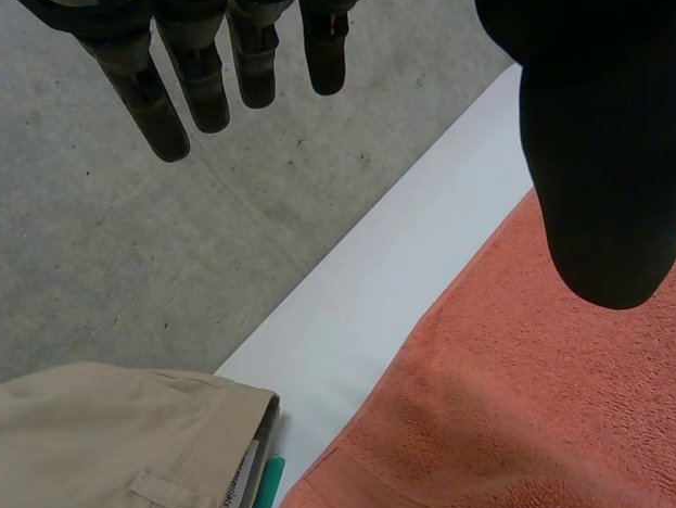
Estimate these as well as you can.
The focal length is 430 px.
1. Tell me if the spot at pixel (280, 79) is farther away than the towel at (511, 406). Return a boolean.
True
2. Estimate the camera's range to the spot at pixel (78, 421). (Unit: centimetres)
Approximately 28.9 cm
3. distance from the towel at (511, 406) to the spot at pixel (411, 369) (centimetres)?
Approximately 8.6 cm
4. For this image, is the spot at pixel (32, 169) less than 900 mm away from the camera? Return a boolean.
True
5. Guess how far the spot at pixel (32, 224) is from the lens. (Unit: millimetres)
Approximately 532 mm
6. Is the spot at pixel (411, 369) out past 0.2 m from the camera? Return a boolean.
True
